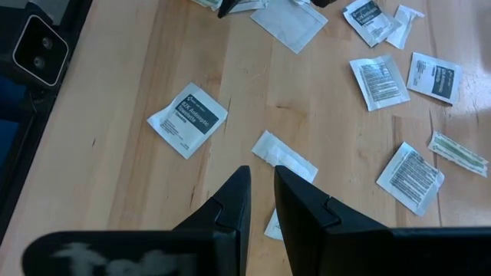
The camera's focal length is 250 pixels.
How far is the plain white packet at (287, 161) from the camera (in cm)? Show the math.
Physical size ≈ 6.2 cm
Endpoints: (257, 139), (312, 180)
Apparent size = √((312 − 257)² + (180 − 139)²) = 69 px
Distance = focal length × physical size / apparent size = 250 × 6.2 / 69 = 22.5 cm
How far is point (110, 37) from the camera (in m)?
0.239
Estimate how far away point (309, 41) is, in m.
0.266
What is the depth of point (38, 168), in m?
0.201
